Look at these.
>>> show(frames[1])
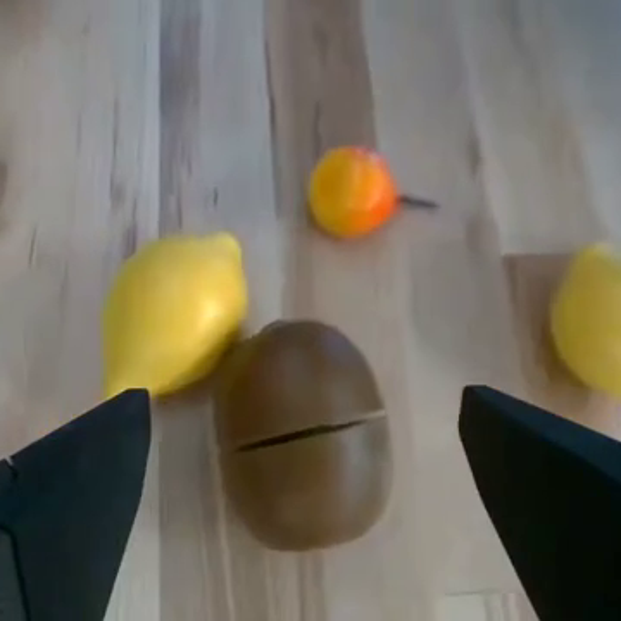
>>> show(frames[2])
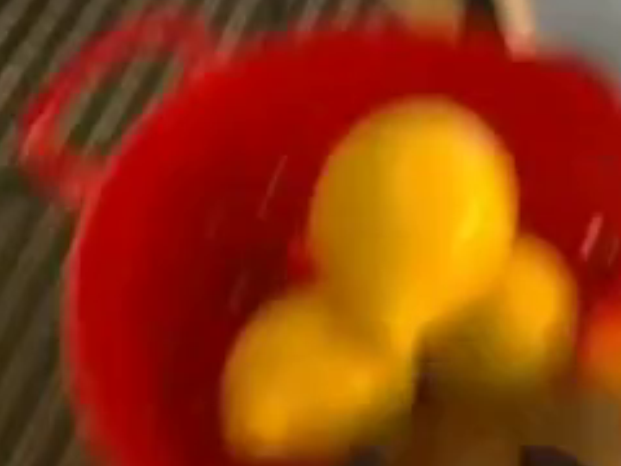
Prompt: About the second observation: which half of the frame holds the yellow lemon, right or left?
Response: Right.

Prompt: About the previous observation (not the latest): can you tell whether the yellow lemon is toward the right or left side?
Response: Left.

